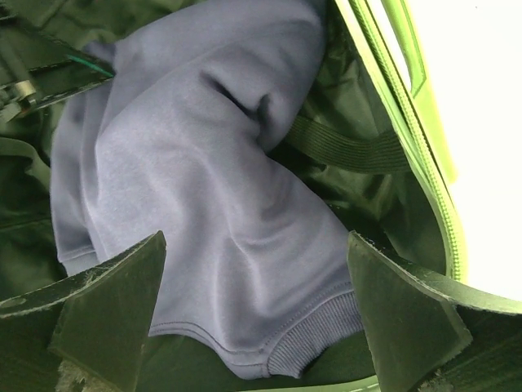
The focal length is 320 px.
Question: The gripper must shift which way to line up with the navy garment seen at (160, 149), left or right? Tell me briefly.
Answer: left

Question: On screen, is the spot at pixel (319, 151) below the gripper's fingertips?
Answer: No.

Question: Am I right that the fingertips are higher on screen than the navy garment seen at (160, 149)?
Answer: No.

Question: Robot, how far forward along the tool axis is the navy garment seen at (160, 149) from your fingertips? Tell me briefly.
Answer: That'd be 8.4 cm.

